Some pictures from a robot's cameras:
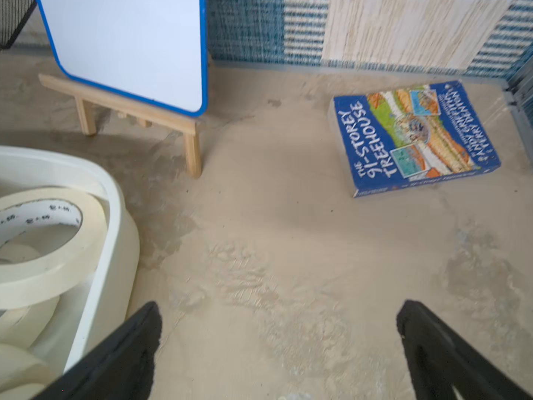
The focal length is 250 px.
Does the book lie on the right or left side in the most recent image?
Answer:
Right.
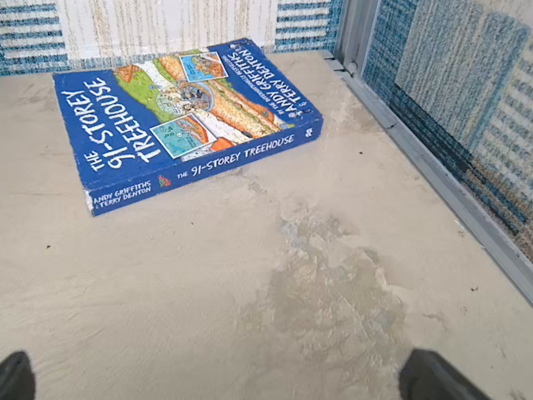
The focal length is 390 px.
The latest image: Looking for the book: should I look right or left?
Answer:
Left.
